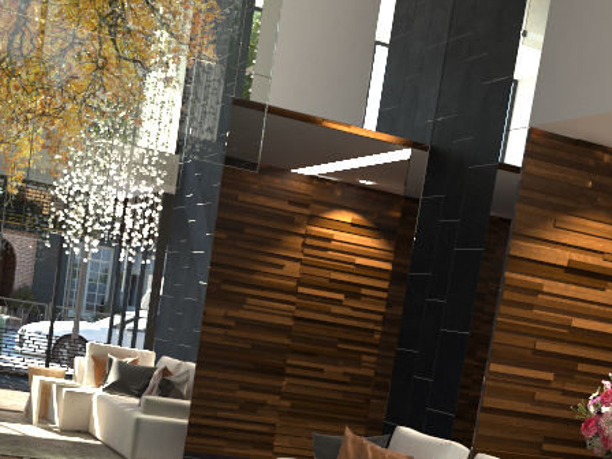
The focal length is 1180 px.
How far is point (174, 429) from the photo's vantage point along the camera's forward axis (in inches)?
326

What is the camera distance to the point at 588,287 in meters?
7.91

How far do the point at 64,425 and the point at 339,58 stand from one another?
10.5 feet

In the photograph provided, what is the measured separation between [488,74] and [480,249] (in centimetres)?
121

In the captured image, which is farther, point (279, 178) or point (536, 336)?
point (279, 178)

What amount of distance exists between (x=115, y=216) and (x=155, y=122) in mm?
1056

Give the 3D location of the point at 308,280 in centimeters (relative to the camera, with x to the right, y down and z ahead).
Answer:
(2, 50, 1179)

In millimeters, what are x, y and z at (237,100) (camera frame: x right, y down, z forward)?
(-411, -744, 7542)

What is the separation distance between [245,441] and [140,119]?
4.99 m

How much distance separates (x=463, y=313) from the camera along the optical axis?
806 centimetres

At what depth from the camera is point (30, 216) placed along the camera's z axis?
7075 millimetres

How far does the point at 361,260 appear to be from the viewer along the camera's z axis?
1200 cm

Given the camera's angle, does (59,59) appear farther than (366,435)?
No

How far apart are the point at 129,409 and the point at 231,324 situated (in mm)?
3382

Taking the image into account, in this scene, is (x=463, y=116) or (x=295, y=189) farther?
(x=295, y=189)

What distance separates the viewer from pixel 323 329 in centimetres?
1186

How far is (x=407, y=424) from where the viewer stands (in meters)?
8.50

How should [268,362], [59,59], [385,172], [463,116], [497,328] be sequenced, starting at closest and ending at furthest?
1. [59,59]
2. [497,328]
3. [463,116]
4. [385,172]
5. [268,362]

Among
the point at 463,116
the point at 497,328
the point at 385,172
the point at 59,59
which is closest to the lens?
the point at 59,59

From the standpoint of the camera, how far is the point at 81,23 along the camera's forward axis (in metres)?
7.22

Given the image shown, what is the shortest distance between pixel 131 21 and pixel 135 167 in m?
1.20

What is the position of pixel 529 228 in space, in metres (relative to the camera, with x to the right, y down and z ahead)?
(1.43, 0.00, 7.74)

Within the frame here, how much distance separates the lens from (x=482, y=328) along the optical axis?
778 cm
